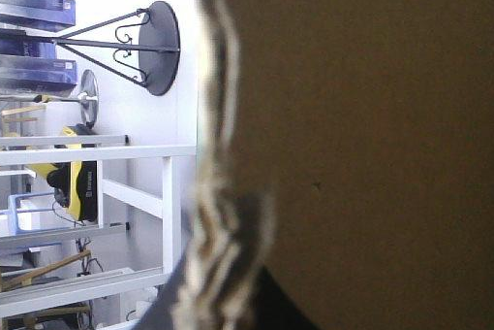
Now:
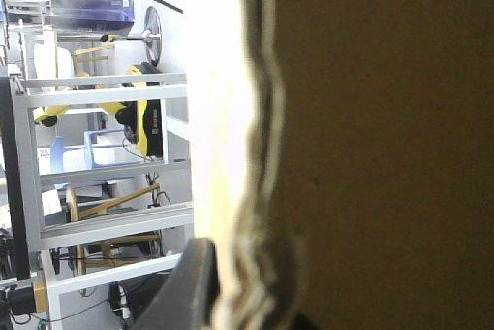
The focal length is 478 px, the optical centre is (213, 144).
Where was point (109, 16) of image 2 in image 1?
[52, 77]
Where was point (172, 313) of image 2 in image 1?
on the gripper
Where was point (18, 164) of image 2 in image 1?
out of view
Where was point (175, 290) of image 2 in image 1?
on the gripper
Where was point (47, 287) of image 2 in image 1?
out of view
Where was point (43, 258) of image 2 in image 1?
out of view
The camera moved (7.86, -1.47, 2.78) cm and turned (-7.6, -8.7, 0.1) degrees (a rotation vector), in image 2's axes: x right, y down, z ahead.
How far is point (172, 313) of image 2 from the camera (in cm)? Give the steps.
In image 1: it moves with the camera, so can't triangulate
Depth by eye ≈ 8.2 cm
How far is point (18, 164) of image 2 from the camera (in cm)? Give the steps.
In image 1: out of view, so can't triangulate
Depth by eye ≈ 209.0 cm
